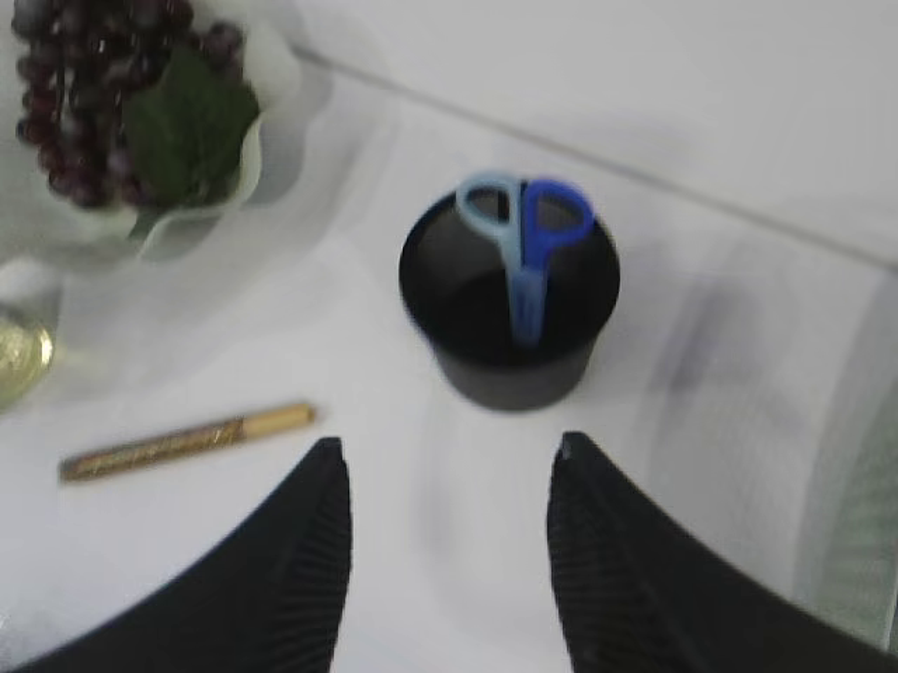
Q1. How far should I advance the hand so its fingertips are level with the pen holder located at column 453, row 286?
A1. 21.9 cm

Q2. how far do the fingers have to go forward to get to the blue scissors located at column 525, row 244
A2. 16.1 cm

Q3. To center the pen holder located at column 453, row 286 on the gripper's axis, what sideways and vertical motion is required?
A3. 0.8 cm to the right / 6.0 cm down

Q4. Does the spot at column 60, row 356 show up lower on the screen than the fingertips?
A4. no

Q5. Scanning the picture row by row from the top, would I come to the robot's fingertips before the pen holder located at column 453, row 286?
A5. no

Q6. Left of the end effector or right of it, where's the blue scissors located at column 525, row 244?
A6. right

